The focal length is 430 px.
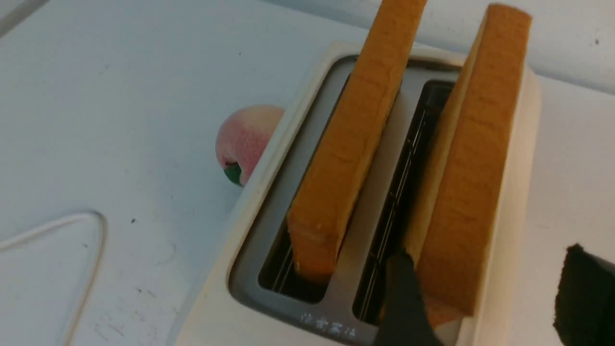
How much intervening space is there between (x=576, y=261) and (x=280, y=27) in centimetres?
52.3

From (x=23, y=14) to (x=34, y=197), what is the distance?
0.400m

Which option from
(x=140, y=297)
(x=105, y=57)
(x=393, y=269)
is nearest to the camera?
(x=393, y=269)

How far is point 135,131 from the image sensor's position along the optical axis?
499mm

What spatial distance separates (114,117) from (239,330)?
16.98 inches

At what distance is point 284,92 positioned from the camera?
496mm

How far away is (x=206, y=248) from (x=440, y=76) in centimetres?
26.2

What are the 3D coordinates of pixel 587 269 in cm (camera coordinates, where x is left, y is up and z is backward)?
(-6.0, -2.0, -9.7)

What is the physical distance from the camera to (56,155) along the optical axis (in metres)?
0.498

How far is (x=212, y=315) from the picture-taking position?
0.171 metres

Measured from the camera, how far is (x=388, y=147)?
0.204 m

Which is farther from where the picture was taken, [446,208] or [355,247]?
[355,247]

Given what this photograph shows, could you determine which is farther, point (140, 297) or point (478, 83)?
point (140, 297)

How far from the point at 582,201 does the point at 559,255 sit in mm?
57

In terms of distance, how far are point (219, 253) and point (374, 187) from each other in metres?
0.073

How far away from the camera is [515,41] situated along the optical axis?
6.63 inches

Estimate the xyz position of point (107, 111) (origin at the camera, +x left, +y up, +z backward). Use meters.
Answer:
(0.252, 0.084, -0.527)

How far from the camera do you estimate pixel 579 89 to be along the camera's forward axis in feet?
1.410

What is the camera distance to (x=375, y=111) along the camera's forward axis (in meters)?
0.156

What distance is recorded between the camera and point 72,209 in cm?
44.8

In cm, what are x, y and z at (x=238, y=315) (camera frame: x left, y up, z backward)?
(3.0, -5.2, -16.9)

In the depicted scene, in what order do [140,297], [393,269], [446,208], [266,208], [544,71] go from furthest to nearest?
[544,71]
[140,297]
[266,208]
[446,208]
[393,269]
